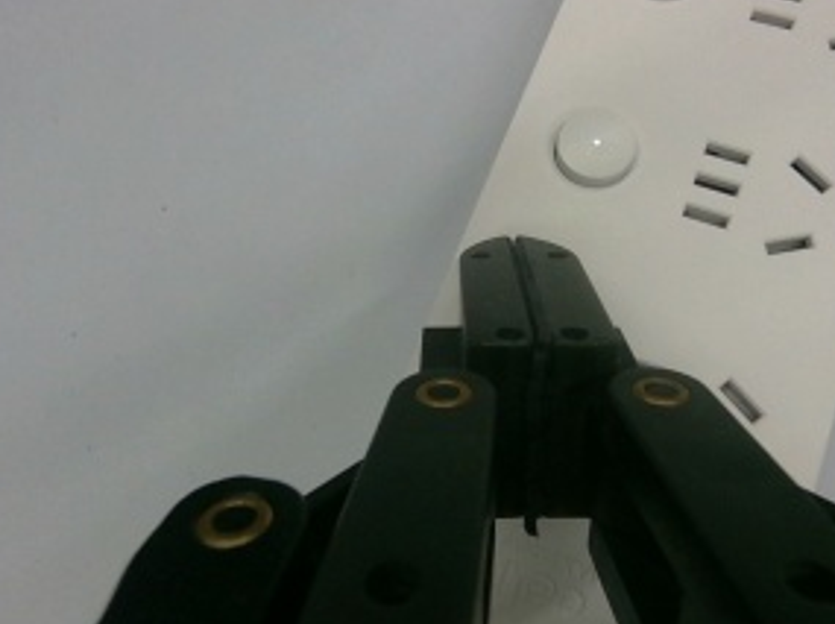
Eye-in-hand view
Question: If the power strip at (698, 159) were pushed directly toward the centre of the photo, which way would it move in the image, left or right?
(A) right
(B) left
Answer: (B)

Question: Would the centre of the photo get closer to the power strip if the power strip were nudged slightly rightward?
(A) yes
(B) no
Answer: (B)

